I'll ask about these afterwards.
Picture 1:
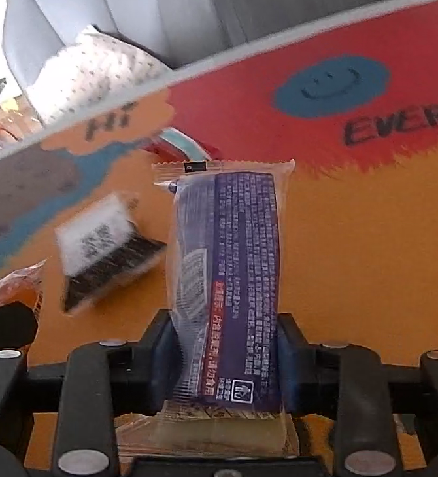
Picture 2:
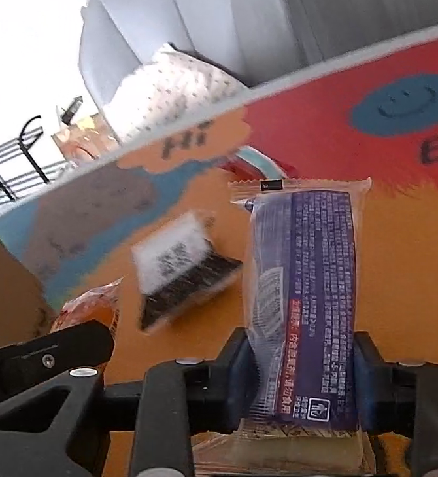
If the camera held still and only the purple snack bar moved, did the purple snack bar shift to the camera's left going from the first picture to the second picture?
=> no
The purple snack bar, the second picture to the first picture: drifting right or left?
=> left
